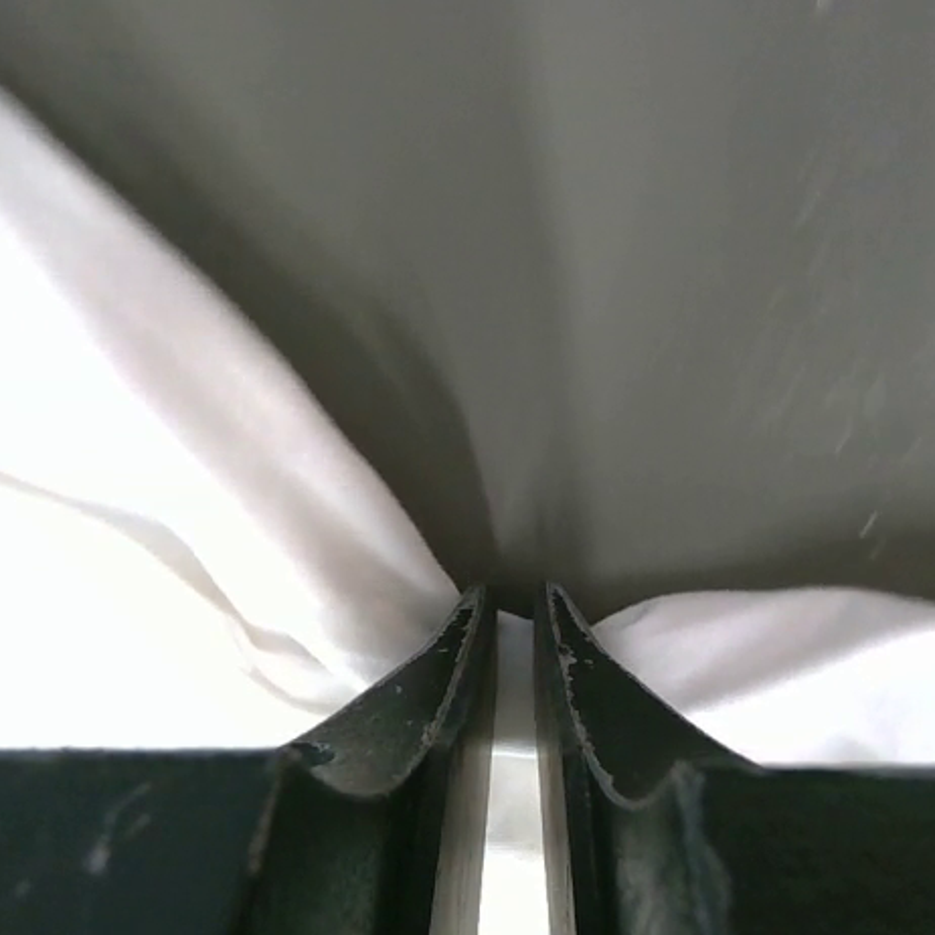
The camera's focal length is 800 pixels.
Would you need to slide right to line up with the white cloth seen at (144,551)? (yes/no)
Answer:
No.
